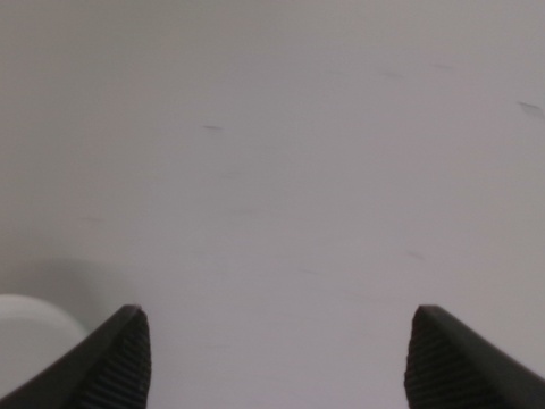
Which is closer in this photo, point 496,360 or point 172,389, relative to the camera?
point 496,360

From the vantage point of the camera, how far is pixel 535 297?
30.2cm

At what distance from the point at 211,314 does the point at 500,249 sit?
18.6 centimetres

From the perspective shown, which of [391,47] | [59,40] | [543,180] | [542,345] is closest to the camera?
[542,345]

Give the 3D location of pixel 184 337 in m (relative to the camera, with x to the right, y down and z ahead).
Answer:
(-0.059, 0.090, 0.345)

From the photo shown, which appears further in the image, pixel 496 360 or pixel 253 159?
pixel 253 159

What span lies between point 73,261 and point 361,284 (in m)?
0.214

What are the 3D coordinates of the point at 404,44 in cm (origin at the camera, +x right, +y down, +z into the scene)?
(9.4, -11.3, 37.0)

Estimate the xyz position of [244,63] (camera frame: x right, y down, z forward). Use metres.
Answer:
(-0.022, -0.111, 0.402)

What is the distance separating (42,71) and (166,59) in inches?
4.65

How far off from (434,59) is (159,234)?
230 mm

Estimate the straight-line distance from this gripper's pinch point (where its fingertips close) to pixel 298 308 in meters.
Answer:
0.218

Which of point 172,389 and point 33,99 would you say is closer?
point 172,389

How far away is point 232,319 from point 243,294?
18 mm

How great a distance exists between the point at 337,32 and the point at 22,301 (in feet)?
1.022

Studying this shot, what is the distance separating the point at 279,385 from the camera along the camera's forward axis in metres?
0.321

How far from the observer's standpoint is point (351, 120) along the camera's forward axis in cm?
36.3

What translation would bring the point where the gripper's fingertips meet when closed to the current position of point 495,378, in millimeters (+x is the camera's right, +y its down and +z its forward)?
(34, -3, -34)

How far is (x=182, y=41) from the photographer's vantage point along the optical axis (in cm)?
42.3

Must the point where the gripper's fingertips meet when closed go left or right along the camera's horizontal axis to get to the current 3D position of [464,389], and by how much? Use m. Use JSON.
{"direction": "right", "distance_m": 0.032}

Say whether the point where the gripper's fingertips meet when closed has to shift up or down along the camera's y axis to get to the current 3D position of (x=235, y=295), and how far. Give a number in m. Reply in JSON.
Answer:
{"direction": "down", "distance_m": 0.030}

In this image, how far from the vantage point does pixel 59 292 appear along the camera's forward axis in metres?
0.378

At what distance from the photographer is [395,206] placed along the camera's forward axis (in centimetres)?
33.7

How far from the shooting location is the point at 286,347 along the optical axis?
1.075 feet

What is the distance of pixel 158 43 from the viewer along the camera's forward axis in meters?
0.428

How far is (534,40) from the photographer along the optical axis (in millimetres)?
346

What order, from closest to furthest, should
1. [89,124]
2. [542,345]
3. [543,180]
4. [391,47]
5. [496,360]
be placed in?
[496,360] < [542,345] < [543,180] < [391,47] < [89,124]
